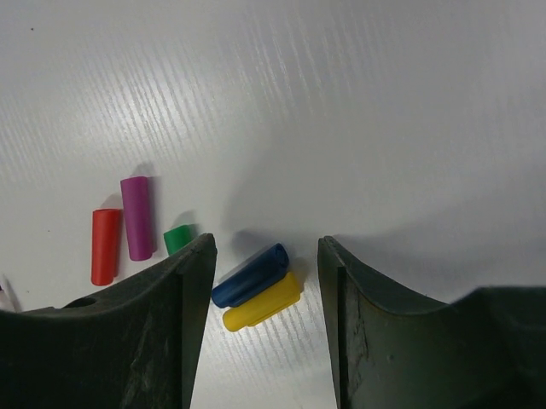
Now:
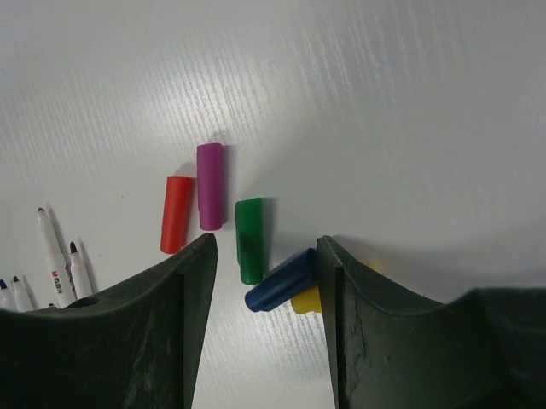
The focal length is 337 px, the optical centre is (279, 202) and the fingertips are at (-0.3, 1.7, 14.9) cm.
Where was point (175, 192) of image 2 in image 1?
[103, 225]
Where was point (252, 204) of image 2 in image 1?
[181, 232]
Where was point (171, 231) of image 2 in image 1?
[101, 263]
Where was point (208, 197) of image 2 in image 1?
[136, 229]
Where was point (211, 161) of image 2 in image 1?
[136, 194]
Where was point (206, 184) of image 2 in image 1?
[132, 217]
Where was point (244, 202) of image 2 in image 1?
[172, 231]
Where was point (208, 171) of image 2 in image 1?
[134, 204]
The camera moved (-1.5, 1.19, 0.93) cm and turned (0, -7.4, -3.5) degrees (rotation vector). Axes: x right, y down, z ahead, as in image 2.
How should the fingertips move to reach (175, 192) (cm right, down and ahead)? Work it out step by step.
Same point in image 1: (103, 225)
Lens distortion: small
With the camera's turn undone = (103, 225) rotated by (0, 7.4, 3.5) degrees = (154, 215)
Disparity in y = 215 - 192 = 23 px
Pixels from centre = 215 - 202 = 13 px
Depth = (focal length * move down - pixels from centre * move ahead) / disparity = (337 * 1.19 - 13 * 0.93) / 23 = (401.03 - 12.09) / 23 = 388.94 / 23 = 16.9 cm
Right of the camera = (x - centre x) * depth / focal length = (175 - 279) * 16.9 / 337 = -5.2 cm
Down from the camera = (y - centre y) * depth / focal length = (192 - 202) * 16.9 / 337 = -0.5 cm
From the fingertips = (right, down, depth) - fingertips = (-5.2, -0.5, 16.9) - (-0.3, 1.7, 14.9) = (-4.9, -2.2, 2.0) cm
Between the fingers? no
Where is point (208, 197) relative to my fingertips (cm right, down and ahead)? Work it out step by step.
Same point in image 1: (136, 229)
Lens distortion: small, but the shift is too small to rely on once the turn is undone
Depth by eye: about 16.0 cm
Right of the camera = (x - centre x) * depth / focal length = (208 - 279) * 16.0 / 337 = -3.4 cm
Down from the camera = (y - centre y) * depth / focal length = (197 - 202) * 16.0 / 337 = -0.2 cm
From the fingertips = (right, down, depth) - fingertips = (-3.4, -0.2, 16.0) - (-0.3, 1.7, 14.9) = (-3.1, -1.9, 1.1) cm
Between the fingers? no
